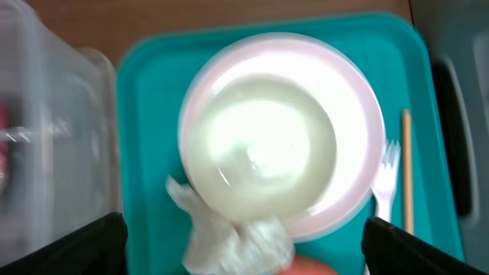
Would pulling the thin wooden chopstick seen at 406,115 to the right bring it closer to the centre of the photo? No.
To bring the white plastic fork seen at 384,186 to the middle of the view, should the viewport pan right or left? Right.
